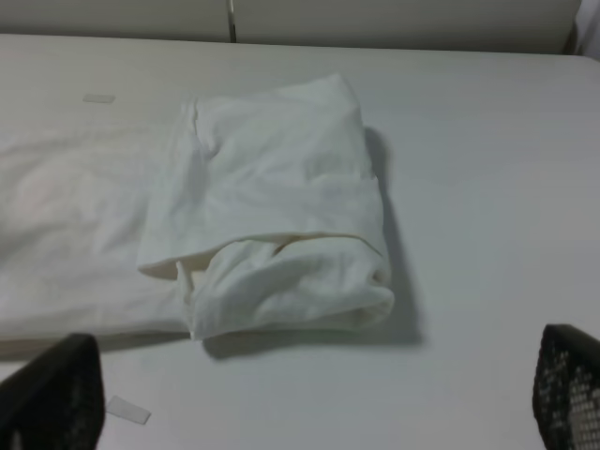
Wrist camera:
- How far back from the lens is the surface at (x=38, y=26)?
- Somewhere near 74.6 cm.
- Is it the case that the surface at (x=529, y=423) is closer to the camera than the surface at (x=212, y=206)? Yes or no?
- yes
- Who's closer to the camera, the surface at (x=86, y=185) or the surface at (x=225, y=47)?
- It's the surface at (x=86, y=185).
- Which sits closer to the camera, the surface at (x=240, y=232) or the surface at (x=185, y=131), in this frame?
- Going with the surface at (x=240, y=232).
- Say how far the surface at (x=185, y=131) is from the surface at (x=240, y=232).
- approx 16.2 cm
